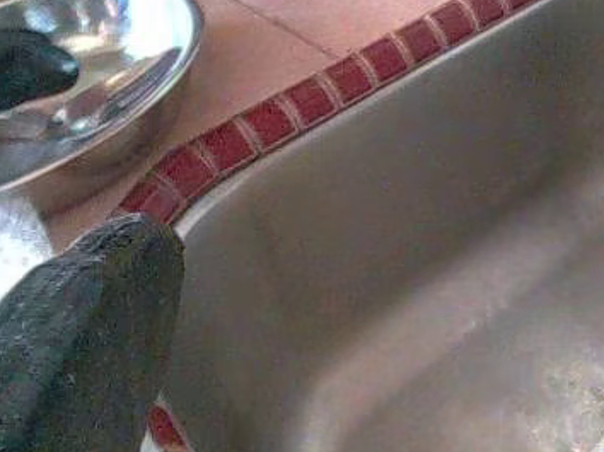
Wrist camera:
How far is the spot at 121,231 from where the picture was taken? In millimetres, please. About 91 mm.
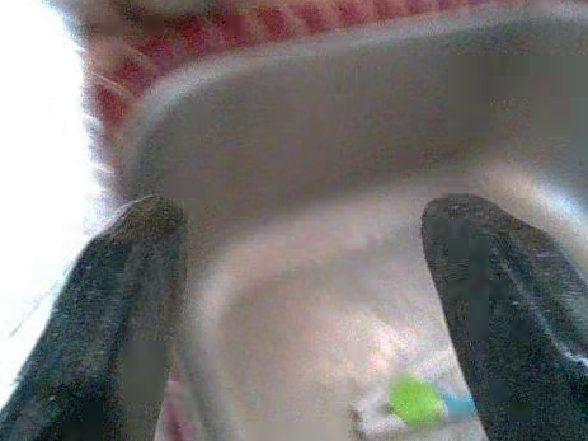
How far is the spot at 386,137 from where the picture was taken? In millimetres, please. About 318 mm.
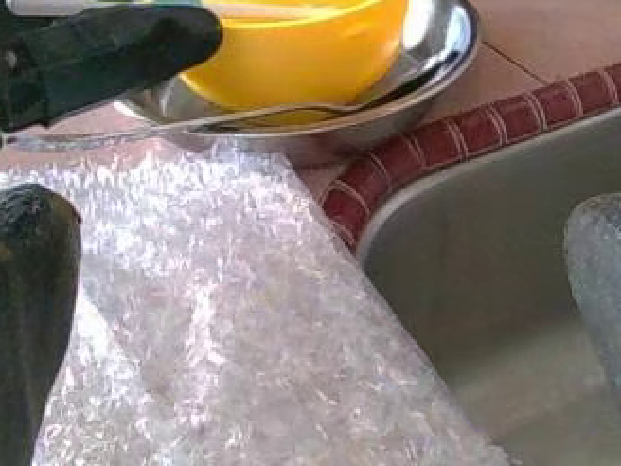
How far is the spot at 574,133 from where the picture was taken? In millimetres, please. About 328 mm.
